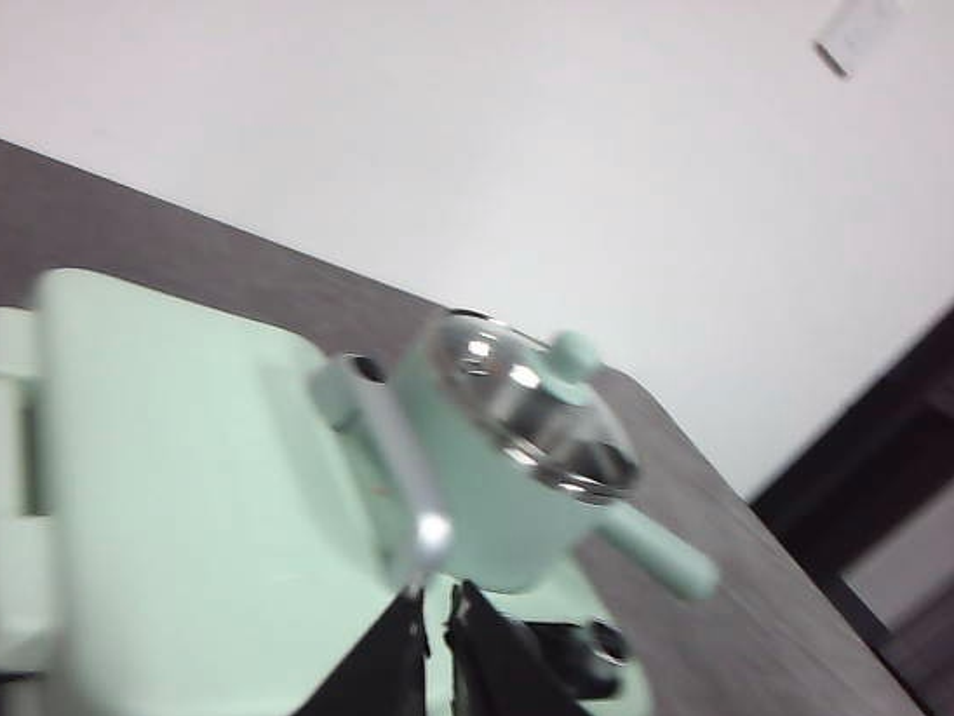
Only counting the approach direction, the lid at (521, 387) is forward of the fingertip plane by 328mm.
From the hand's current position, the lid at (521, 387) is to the right.
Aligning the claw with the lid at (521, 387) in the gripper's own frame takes 46mm to the right and 72mm down.
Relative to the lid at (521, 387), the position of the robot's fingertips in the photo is lower.
